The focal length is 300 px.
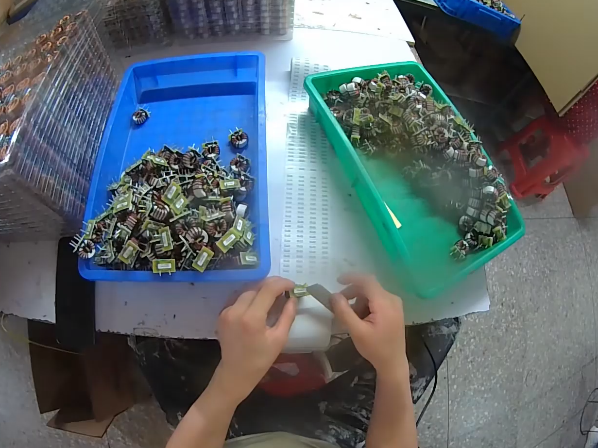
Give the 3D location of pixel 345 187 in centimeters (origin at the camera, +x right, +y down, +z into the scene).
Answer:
(6.9, -5.4, 43.5)

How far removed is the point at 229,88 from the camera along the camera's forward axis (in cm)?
48.0

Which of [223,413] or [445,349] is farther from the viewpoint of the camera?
[445,349]

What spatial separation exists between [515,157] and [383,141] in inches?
58.63

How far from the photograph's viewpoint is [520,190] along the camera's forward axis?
1.42 meters

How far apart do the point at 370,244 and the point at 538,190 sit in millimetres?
1736

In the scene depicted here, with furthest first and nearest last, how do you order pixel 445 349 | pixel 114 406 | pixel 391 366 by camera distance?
pixel 114 406 → pixel 445 349 → pixel 391 366

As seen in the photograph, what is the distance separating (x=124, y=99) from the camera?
39.6 centimetres

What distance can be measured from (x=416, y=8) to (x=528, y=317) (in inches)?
63.99

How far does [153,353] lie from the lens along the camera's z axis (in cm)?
45.5

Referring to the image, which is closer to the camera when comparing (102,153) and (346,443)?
(102,153)

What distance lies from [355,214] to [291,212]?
9.0 centimetres

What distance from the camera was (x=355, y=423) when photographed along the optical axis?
44.1 centimetres

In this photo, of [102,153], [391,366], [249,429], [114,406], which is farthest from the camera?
[114,406]

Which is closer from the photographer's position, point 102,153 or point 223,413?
point 223,413

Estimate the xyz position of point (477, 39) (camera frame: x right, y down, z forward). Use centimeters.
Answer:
(95.3, -98.6, 115.2)

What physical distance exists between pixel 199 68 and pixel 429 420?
1.38 metres

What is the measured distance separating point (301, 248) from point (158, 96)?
39.2 cm

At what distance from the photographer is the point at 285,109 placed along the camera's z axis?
1.562ft

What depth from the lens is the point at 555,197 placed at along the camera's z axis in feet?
4.86

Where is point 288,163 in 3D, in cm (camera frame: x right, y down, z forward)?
(-1.6, -9.1, 44.4)

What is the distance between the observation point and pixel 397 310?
323 mm

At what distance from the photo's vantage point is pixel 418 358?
0.50 meters
